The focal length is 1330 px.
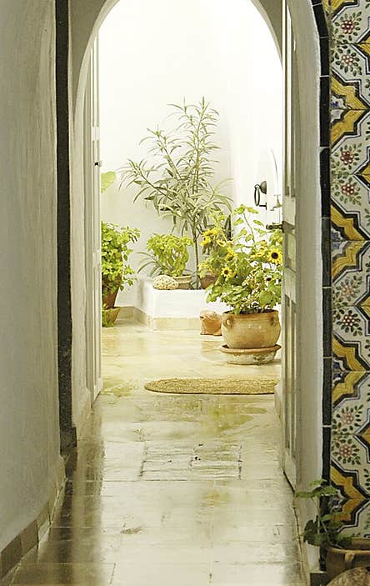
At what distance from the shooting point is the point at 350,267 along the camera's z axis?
453cm

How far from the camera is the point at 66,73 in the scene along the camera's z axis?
723 cm

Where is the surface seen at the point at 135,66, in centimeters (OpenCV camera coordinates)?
(-49, -225, 1340)

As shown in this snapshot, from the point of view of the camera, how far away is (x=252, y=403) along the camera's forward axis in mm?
8373

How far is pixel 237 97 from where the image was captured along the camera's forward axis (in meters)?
13.2

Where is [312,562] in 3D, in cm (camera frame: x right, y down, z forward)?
(44, 94, 462)

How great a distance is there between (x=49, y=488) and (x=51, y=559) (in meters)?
0.71

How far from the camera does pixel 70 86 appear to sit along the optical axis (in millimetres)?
7290

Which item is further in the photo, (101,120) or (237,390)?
(101,120)

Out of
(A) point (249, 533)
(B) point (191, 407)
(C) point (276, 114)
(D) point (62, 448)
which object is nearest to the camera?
(A) point (249, 533)

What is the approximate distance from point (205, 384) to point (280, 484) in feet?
9.21

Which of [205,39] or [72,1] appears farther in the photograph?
[205,39]

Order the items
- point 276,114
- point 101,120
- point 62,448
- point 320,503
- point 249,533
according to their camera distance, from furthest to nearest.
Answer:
point 101,120 > point 276,114 > point 62,448 > point 249,533 > point 320,503

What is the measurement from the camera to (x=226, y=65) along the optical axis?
13288 mm

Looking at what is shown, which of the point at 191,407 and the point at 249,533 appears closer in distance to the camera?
the point at 249,533

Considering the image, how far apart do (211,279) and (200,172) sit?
3.77 ft

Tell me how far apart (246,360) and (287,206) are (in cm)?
395

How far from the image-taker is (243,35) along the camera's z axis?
1283cm

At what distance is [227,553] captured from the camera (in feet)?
16.9

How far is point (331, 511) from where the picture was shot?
4549mm

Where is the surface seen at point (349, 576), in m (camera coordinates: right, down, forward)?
(0.51, 0.88, 4.13)

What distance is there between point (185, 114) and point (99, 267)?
4.85 metres

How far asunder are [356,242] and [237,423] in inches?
131
